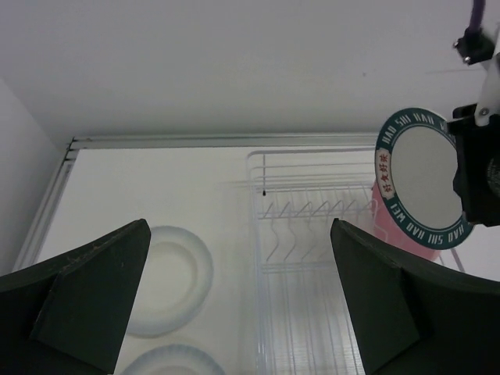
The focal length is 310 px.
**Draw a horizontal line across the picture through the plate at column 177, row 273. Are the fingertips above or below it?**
Above.

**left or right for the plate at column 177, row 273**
Left.

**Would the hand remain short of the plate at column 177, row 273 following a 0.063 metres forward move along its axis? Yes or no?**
Yes.

